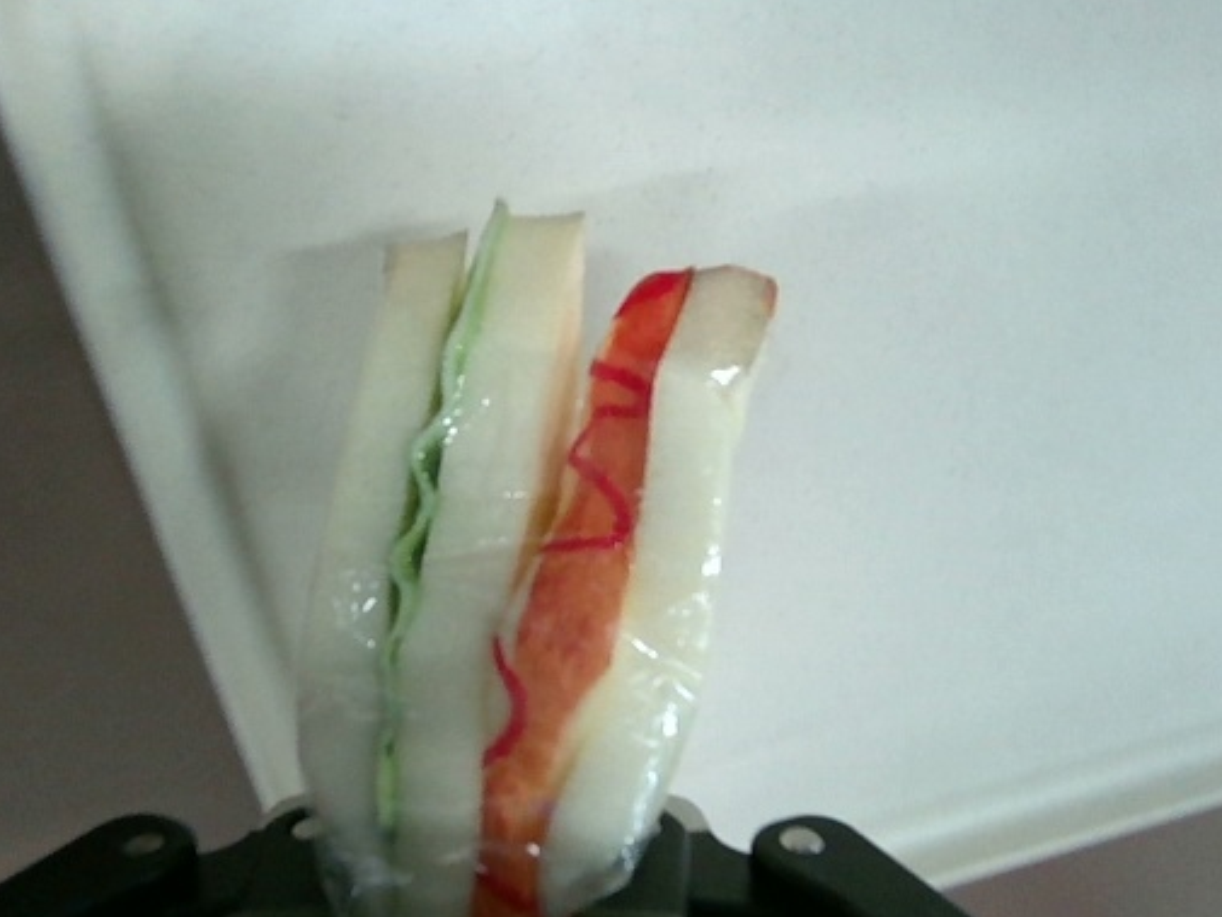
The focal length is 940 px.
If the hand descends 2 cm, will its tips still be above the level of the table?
yes
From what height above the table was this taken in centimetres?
17.1 cm
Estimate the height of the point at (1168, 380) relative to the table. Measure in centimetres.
0.0 cm
